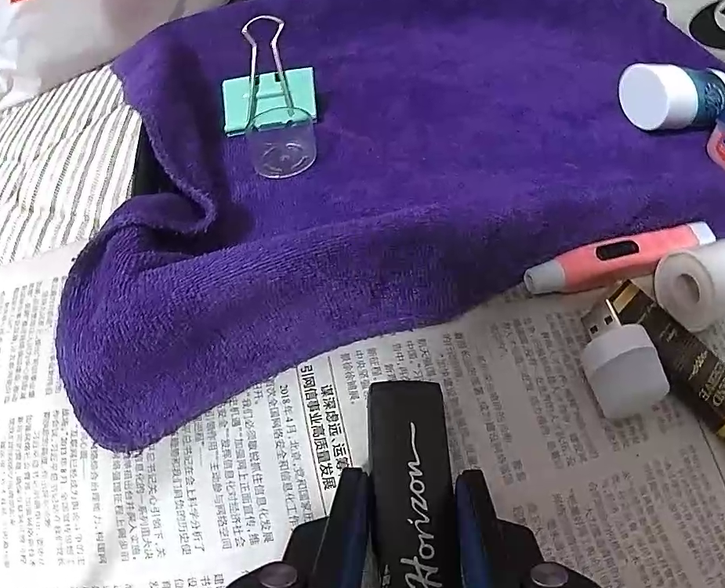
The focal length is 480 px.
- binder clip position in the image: (270, 97)
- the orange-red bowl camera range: Can't see any orange-red bowl
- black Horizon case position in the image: (416, 524)
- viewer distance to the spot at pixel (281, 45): 24.9 cm
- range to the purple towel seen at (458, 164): 19.1 cm
